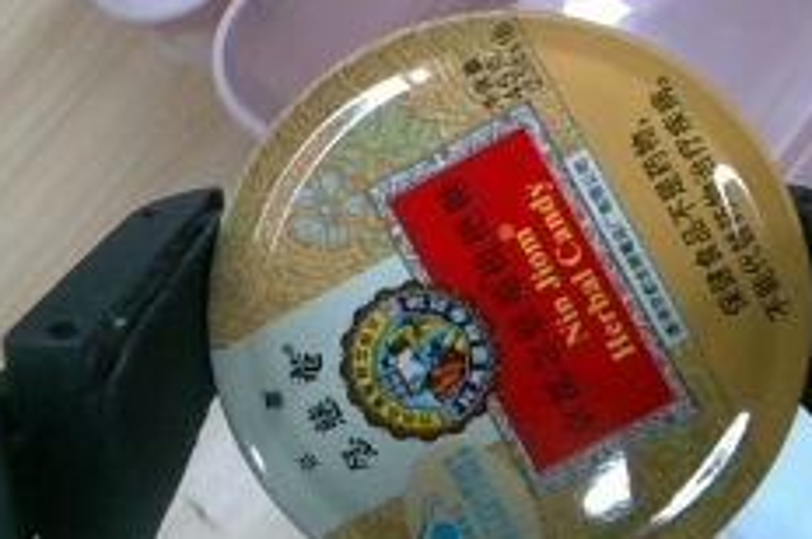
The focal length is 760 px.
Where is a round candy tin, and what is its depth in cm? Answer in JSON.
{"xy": [509, 302], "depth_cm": 8.3}
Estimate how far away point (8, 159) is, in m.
0.343
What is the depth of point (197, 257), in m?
0.084
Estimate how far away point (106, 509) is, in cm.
6.8
